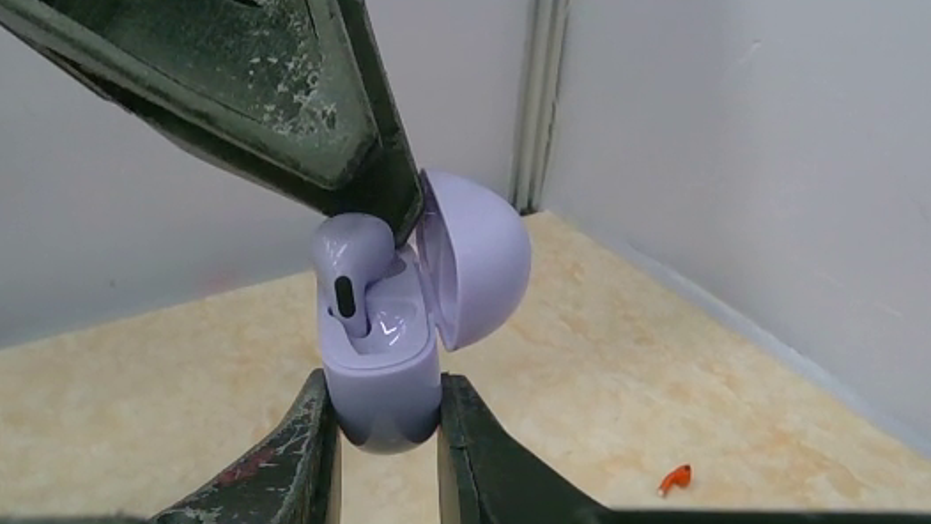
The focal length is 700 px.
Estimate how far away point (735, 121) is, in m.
0.649
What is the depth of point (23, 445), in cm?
52.5
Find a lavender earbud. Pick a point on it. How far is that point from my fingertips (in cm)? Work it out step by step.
Where the fingertips would meet: pixel (403, 388), depth ≈ 14.9 cm
Lavender earbud: pixel (353, 248), depth ≈ 12.1 cm
Ahead = object depth − fingertip depth = 12.1 − 14.9 = -2.8 cm
Right of the fingertips ≈ -0.8 cm
Down from the fingertips ≈ -2.8 cm
Straight-line distance = √(ahead² + right² + down²) = √((-2.8)² + (-0.8)² + (-2.8)²) = 4.0 cm
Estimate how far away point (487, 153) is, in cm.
88.1
